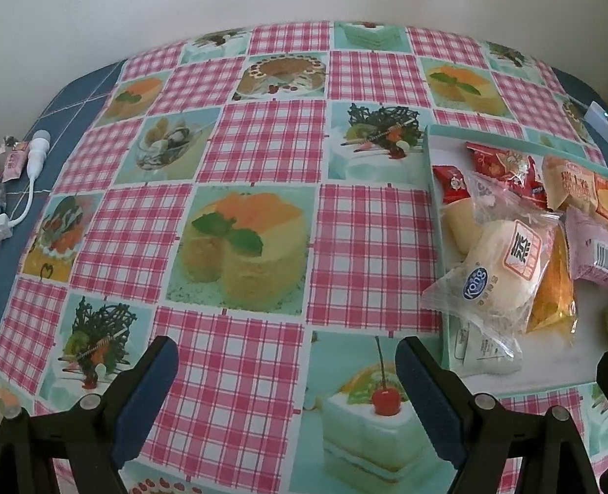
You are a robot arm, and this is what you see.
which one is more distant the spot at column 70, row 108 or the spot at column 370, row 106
the spot at column 70, row 108
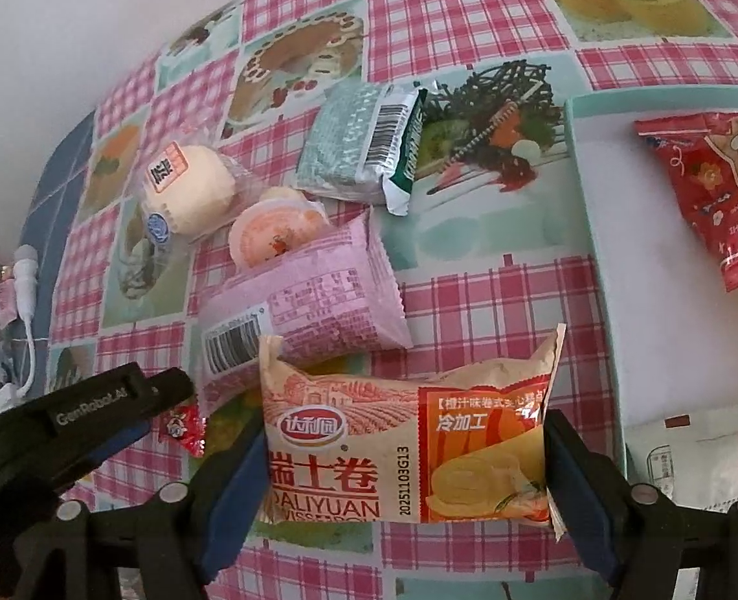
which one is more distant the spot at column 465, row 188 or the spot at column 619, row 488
the spot at column 465, row 188
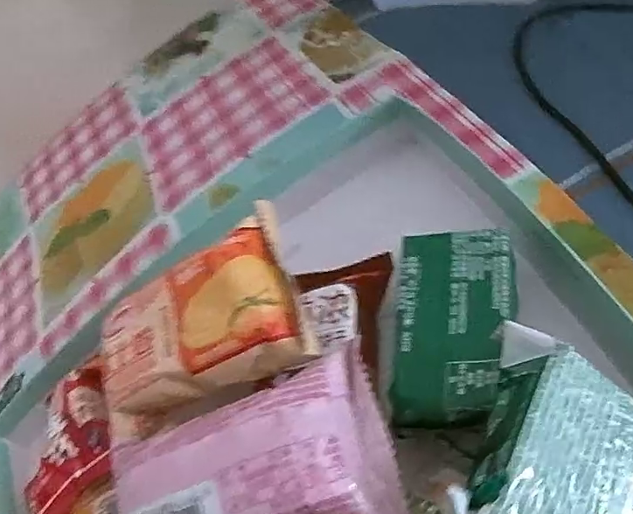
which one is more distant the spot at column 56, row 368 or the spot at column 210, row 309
the spot at column 56, row 368
